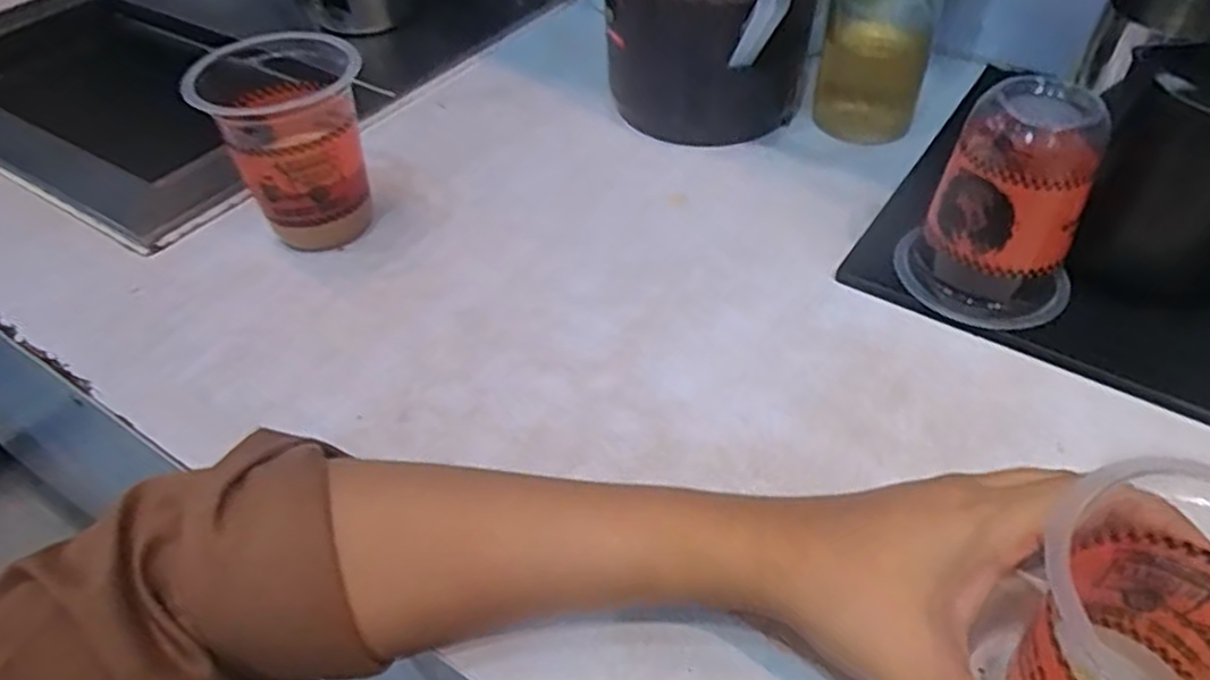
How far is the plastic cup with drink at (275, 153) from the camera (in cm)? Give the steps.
Opposite edges: (295, 31), (295, 249)
Real size: about 13.0 cm
Size in the image = 249 - 31 = 218 px
Focal length: about 790 px
Depth = focal length * real size / size in the image = 790 * 13.0 / 218 = 47.1 cm
